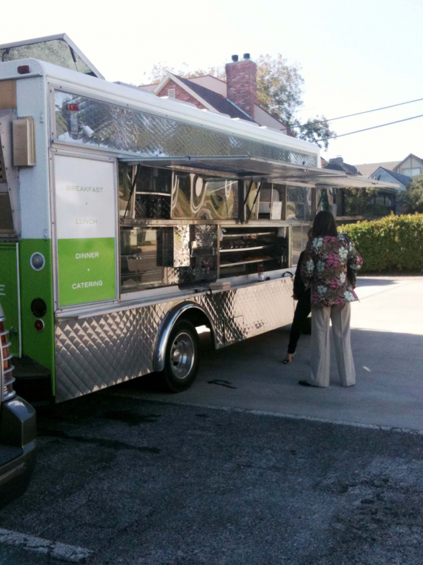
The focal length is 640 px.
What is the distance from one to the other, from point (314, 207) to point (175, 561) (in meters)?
7.40

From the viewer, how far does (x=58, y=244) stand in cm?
488

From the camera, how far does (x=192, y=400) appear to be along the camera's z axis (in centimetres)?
636

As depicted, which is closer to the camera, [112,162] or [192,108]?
[112,162]

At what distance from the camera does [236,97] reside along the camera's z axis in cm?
2909

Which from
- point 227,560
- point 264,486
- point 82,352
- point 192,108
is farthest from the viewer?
point 192,108

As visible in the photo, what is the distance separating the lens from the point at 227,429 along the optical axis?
17.9ft

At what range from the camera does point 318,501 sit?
4.01m

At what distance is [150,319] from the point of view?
5.91 metres

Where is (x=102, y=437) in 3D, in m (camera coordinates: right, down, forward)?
(-0.89, 1.26, 5.25)

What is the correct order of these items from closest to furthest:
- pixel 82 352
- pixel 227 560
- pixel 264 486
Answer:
1. pixel 227 560
2. pixel 264 486
3. pixel 82 352

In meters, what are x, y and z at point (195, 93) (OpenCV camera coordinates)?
(-0.68, -7.91, 26.98)

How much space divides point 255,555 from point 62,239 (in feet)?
8.94

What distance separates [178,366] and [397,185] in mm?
4503

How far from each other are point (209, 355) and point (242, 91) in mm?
22368

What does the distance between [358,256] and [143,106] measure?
8.99 feet

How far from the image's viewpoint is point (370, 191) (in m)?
44.3

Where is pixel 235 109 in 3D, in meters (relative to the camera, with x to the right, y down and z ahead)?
(1.05, -7.64, 28.47)

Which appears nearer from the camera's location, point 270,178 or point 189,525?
point 189,525

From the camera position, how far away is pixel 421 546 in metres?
3.42

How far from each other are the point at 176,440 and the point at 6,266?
1933 mm

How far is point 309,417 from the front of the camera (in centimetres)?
575

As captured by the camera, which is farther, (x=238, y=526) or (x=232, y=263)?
(x=232, y=263)
